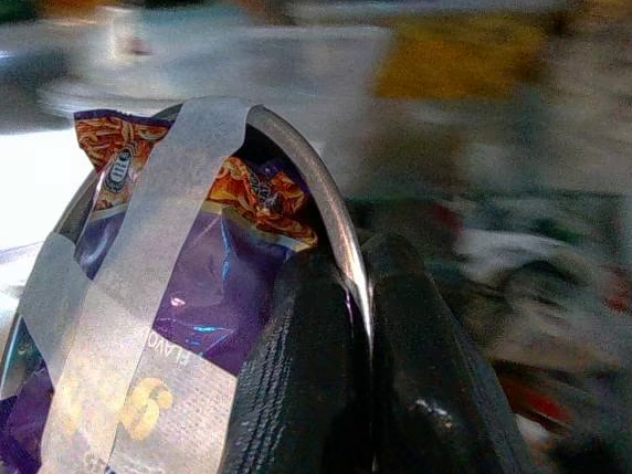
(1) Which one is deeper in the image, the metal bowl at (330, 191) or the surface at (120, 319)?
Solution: Looks like the surface at (120, 319).
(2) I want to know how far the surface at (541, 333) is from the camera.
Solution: Looks like 29.4cm.
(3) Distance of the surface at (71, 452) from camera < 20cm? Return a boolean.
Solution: true
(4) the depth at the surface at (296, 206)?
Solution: I'd say 10.7cm.
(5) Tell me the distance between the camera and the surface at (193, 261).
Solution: 10.9cm.
